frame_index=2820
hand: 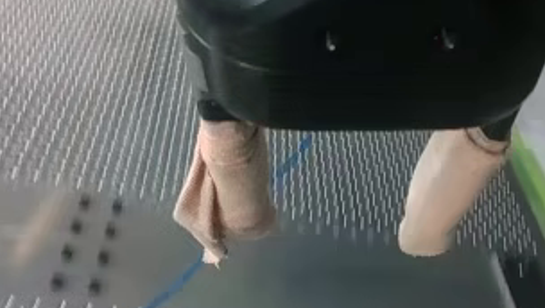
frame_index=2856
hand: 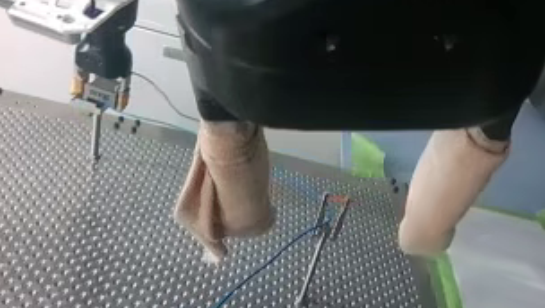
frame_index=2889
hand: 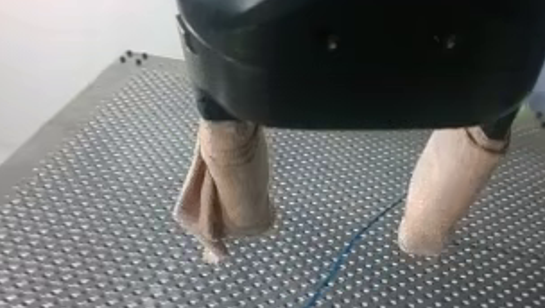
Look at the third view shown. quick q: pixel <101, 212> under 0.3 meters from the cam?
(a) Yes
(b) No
b

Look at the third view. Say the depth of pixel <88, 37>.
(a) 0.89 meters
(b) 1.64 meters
b

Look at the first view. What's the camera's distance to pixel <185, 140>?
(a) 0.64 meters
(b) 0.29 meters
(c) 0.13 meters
a

